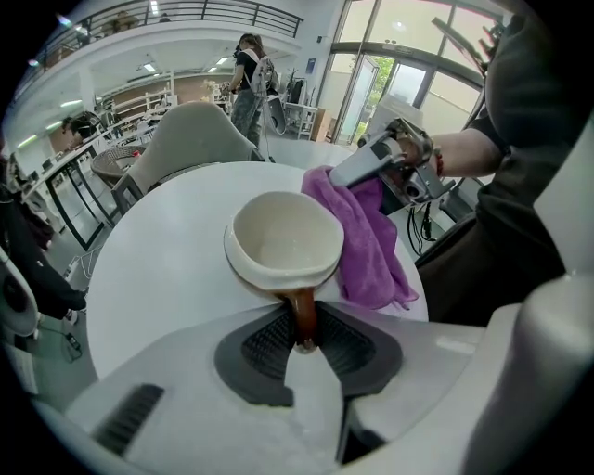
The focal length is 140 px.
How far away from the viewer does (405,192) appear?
0.164 meters

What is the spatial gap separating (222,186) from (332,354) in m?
0.281

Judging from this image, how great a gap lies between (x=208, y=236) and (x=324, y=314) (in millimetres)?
166

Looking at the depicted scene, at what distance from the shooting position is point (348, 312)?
0.083 meters

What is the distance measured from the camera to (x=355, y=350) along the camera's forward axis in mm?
63

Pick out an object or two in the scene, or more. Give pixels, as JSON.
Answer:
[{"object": "mug", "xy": [284, 244]}, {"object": "purple cloth", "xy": [367, 244]}]

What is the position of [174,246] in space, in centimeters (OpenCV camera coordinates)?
(-16.0, 1.4, 13.8)

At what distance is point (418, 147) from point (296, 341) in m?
0.239

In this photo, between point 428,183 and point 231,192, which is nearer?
point 428,183

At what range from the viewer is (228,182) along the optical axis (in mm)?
235

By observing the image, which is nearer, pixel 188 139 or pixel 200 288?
pixel 200 288

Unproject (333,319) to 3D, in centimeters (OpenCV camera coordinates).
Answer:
(2.0, 5.4, 8.0)

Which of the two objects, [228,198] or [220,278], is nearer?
[220,278]

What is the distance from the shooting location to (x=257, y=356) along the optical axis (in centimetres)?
6.0

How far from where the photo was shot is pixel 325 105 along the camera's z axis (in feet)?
9.577

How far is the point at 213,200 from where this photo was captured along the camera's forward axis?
0.656ft

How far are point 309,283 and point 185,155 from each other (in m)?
0.717

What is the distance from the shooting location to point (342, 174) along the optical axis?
0.143m
